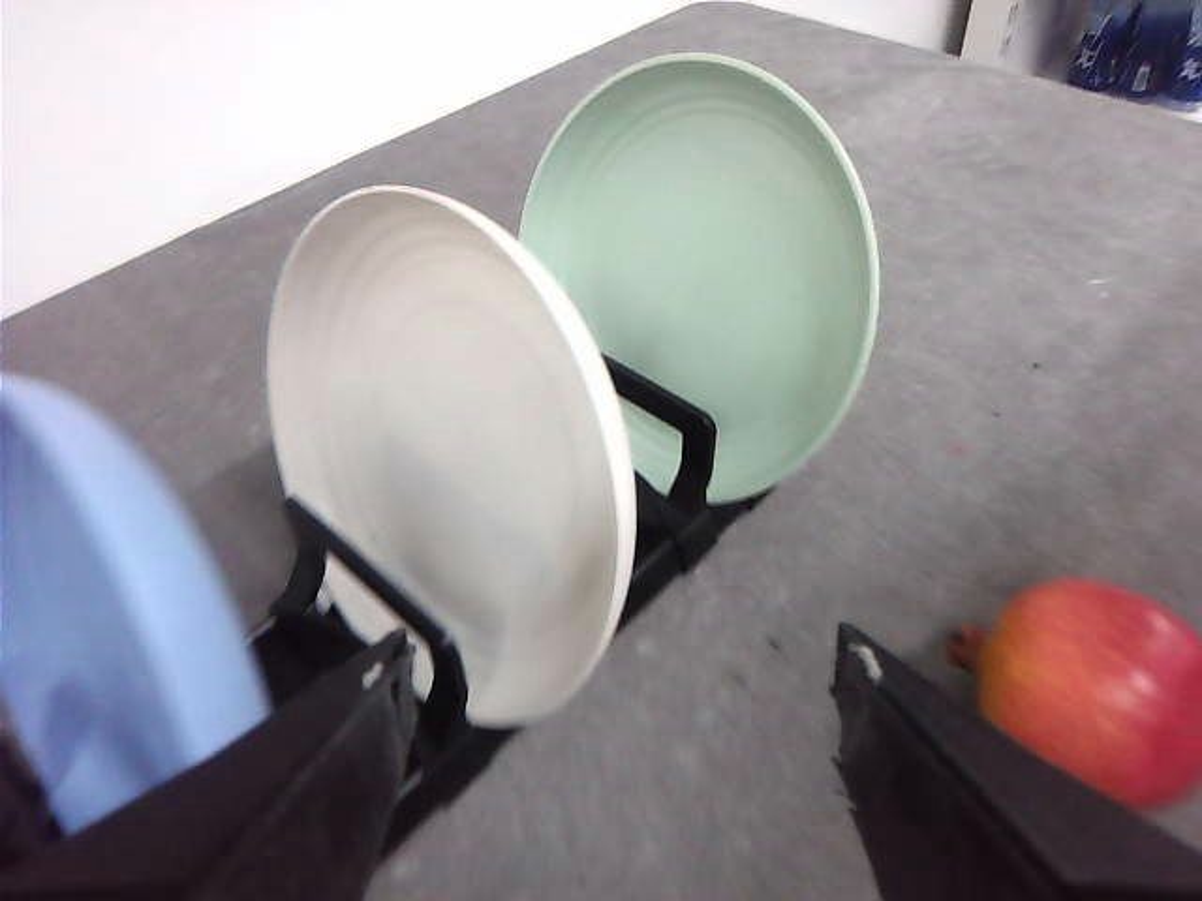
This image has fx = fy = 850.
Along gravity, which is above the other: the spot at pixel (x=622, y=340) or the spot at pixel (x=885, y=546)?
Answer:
The spot at pixel (x=622, y=340).
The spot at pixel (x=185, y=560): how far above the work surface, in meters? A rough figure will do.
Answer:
0.18 metres.
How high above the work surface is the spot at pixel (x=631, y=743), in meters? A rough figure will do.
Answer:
0.00 metres.
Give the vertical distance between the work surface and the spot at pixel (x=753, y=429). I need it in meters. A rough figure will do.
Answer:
0.06 metres.
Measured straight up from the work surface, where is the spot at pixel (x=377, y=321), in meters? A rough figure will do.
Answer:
0.12 metres.
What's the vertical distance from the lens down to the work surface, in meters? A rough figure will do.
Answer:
0.34 metres.
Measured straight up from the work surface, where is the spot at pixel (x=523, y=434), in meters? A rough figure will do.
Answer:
0.11 metres.
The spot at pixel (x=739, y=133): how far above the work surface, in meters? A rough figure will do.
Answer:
0.16 metres.
